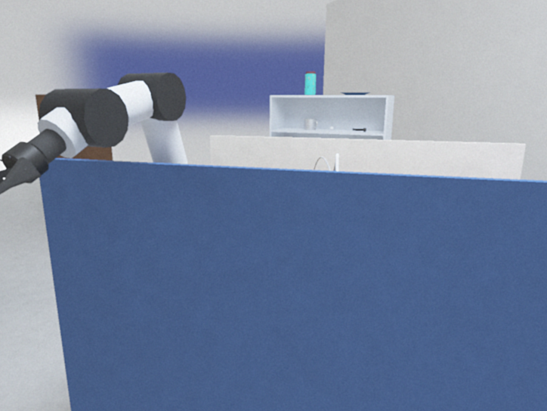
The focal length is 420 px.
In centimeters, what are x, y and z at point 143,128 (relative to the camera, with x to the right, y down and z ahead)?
(-28.9, -17.2, 93.6)

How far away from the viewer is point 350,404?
3.039ft

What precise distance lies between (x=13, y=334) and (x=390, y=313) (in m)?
2.011

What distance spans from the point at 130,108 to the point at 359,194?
0.471 m

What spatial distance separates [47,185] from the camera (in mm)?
997

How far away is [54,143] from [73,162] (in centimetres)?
29.6

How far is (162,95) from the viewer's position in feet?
2.867

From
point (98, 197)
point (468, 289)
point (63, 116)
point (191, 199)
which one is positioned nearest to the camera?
point (63, 116)

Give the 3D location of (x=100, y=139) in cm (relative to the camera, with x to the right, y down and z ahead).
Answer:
(-29.8, -11.3, 72.3)

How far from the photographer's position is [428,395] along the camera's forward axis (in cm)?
87.5

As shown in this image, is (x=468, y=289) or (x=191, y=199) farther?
(x=191, y=199)

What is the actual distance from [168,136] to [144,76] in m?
0.133

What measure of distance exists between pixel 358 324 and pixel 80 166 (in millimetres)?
712

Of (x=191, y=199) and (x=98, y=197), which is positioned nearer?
(x=191, y=199)

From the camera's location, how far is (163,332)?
39.79 inches

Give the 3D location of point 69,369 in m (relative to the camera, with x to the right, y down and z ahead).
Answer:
(-0.551, 0.442, 1.120)

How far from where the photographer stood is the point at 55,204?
1.004 m

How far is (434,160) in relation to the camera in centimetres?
174.7

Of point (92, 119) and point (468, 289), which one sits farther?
point (468, 289)

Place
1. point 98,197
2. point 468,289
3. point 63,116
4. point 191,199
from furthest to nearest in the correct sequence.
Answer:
point 98,197, point 191,199, point 468,289, point 63,116

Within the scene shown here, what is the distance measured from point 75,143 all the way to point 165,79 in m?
0.261

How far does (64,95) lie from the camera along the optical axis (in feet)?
2.357

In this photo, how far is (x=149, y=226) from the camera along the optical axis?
37.44 inches
